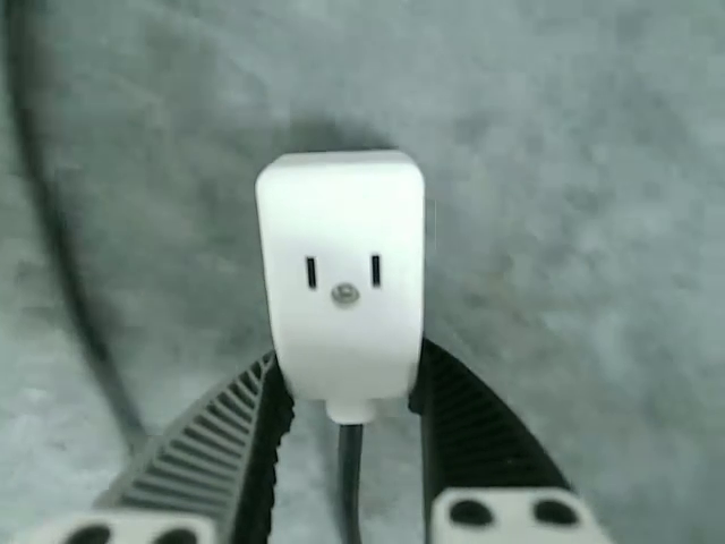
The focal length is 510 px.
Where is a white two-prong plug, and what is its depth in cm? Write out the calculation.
Pixel: (341, 214)
Opposite edges: (267, 290), (423, 285)
Span in the image = √((423 - 267)² + (290 - 285)²) = 156 px
True span ≈ 3.0 cm
Depth = focal length × true span / span in the image = 510 × 3.0 / 156 = 9.8 cm
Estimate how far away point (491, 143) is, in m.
0.105
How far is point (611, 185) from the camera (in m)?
0.108
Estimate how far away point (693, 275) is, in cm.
11.5
